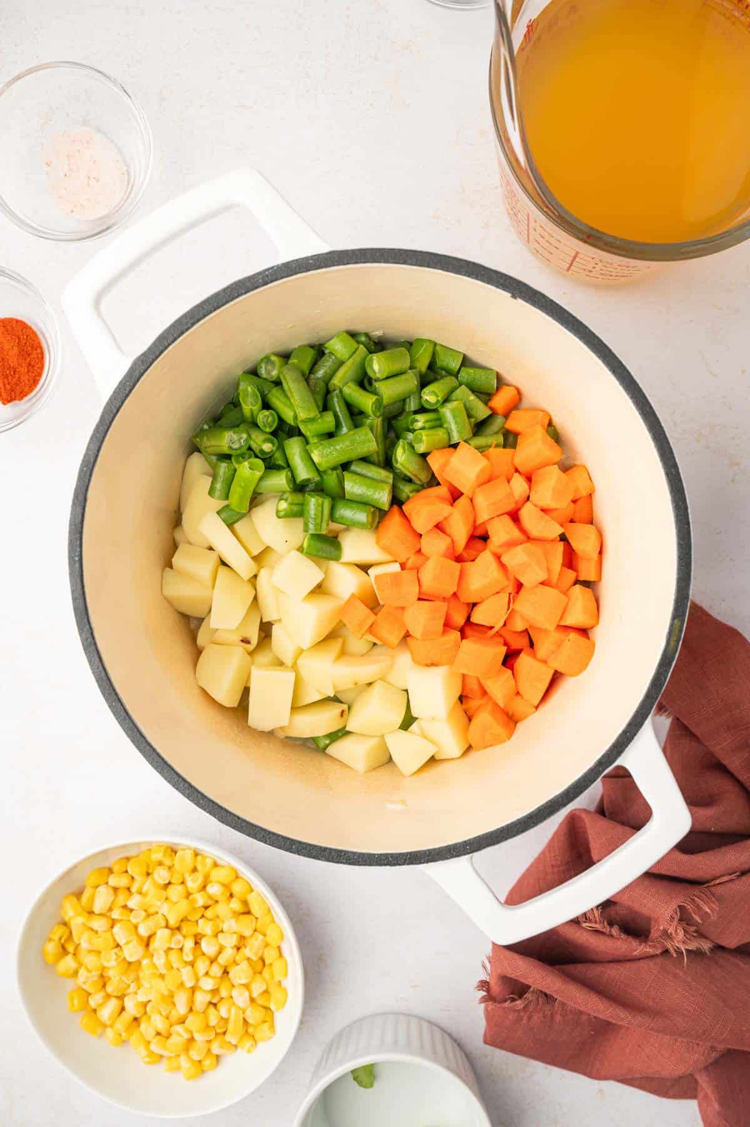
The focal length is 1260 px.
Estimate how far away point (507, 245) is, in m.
0.599
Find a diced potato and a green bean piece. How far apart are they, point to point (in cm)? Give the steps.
Diced potato: pixel (315, 719), depth ≈ 55.7 cm
Green bean piece: pixel (343, 448), depth ≈ 54.5 cm
Difference in the image plane ≈ 12.0 cm
Depth difference = 55.7 - 54.5 = 1.2 cm
Total distance = √(difference in the image plane² + depth difference²) = √(12.0² + 1.2²) = 12.1 cm
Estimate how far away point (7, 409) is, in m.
0.618
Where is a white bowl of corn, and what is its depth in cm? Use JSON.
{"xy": [162, 976], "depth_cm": 62.2}
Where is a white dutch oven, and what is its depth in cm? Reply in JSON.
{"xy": [165, 639], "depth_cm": 55.5}
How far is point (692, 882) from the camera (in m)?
0.585
